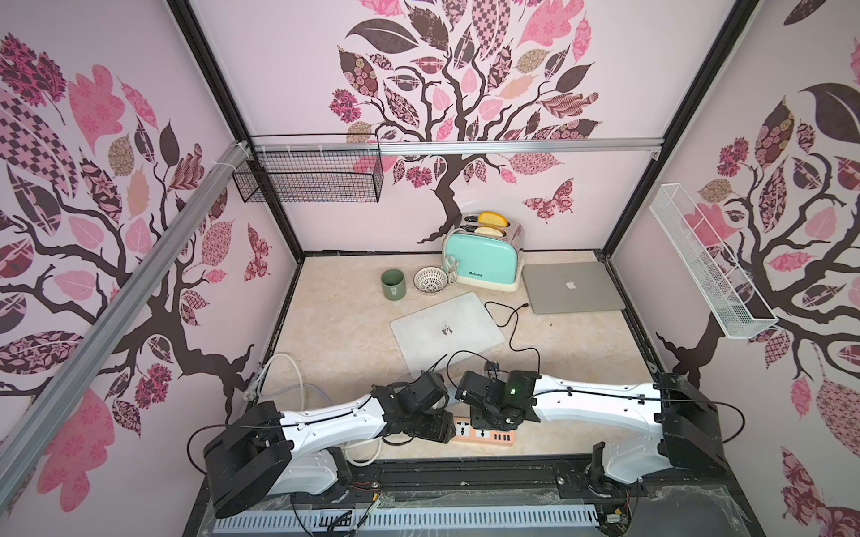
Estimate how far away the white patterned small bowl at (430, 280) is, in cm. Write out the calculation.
True size ~ 11.6 cm
Edge pixels: (413, 280), (447, 280)
Size in pixels = 447 - 413 = 34 px
Focal length ~ 320 px
Depth = focal length * true size / size in pixels = 320 * 11.6 / 34 = 109.2 cm
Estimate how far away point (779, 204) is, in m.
0.65
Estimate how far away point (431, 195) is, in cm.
109.4
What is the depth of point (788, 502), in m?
0.64
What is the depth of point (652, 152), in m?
0.97
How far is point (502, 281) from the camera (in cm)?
107.7
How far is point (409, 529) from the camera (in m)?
0.70
